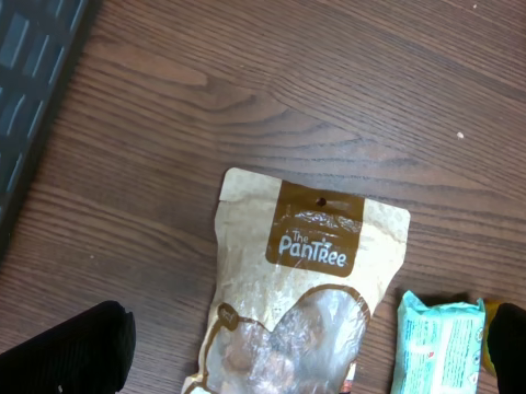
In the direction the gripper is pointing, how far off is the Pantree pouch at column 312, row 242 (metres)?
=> Approx. 0.157 m.
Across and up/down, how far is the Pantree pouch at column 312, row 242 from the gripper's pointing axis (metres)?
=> 0.010 m right / 0.077 m down.
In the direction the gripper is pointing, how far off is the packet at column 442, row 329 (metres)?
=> Approx. 0.142 m.
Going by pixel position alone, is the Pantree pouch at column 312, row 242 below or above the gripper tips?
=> Above.
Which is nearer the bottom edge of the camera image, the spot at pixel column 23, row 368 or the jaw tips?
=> The spot at pixel column 23, row 368.
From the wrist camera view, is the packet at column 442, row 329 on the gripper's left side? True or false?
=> false
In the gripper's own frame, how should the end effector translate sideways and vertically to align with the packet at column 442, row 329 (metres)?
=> 0.116 m right / 0.152 m down.
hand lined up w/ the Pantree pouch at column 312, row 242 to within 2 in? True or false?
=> false
